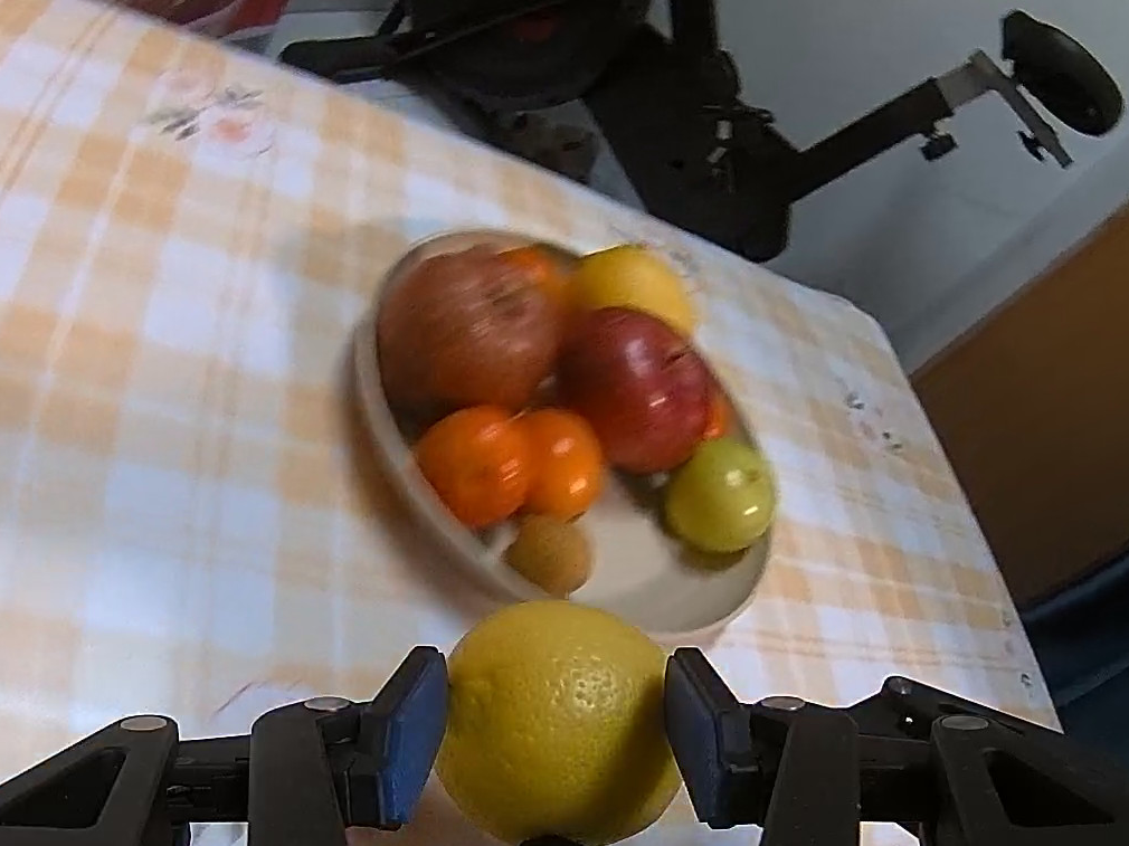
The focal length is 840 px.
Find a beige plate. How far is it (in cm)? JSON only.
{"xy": [648, 581], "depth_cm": 33.0}
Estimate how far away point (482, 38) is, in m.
1.285
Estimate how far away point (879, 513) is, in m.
0.480
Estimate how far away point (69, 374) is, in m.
0.235
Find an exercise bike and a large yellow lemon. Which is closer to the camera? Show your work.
Exercise bike: pixel (682, 39), depth ≈ 113.1 cm
Large yellow lemon: pixel (559, 721), depth ≈ 14.8 cm
Depths: 14.8 < 113.1
Closer: large yellow lemon
